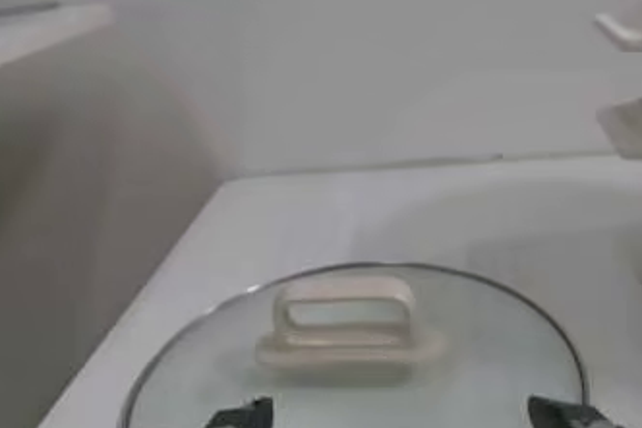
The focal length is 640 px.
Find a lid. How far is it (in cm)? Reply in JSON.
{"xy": [399, 357], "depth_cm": 37.8}
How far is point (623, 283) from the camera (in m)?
0.476
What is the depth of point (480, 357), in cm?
41.2
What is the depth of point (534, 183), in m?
0.657
